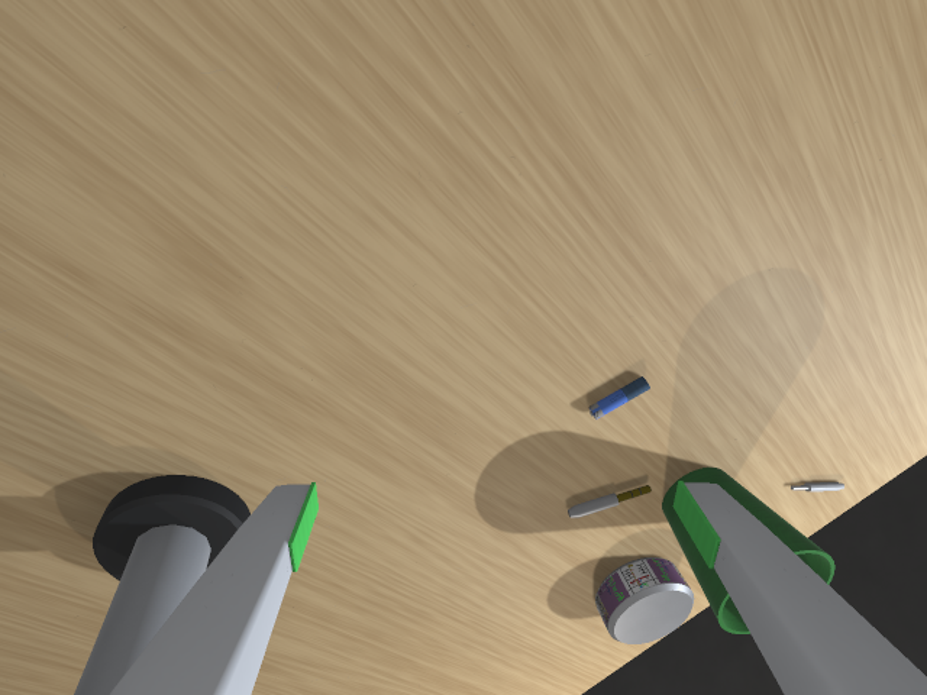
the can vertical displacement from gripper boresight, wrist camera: down: 0.311 m
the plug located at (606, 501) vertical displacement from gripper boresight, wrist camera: down: 0.210 m
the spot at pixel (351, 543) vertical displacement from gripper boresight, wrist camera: down: 0.221 m
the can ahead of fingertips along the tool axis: 0.240 m
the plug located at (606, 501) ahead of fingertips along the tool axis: 0.248 m
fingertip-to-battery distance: 0.279 m
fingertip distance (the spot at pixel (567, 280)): 0.233 m
